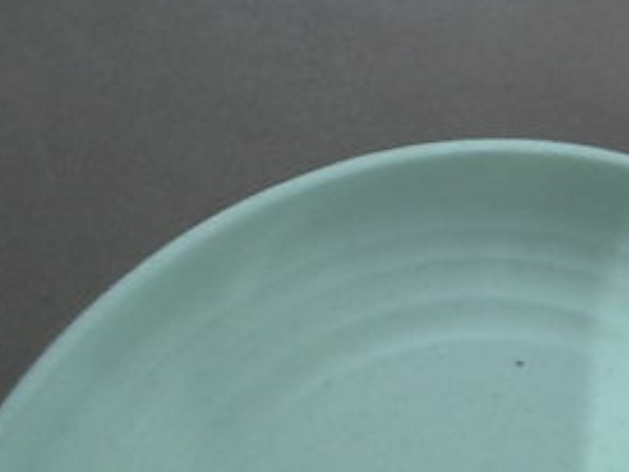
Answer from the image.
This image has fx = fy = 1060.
How far is the spot at (24, 153) from where the picture was taken?
21.8 cm
What is the depth value of the spot at (77, 111)?
22.0 cm
Along the viewing direction, how far away is the spot at (224, 90)?
22.6 cm
Which is further into the scene, the spot at (298, 14) or the spot at (56, 348)?
The spot at (298, 14)
Looking at this photo, what's the depth of the spot at (148, 28)?
22.4 cm
So how far is the spot at (148, 28) from the spot at (77, 111)?
2.2 cm
